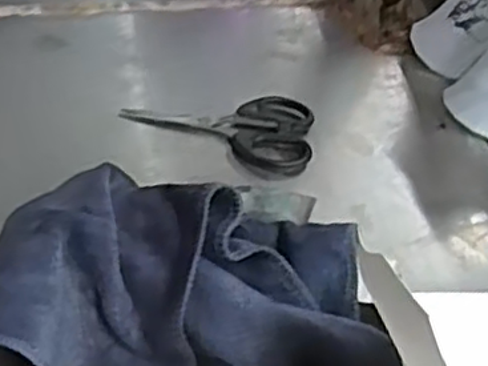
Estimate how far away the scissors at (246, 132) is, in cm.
56.2
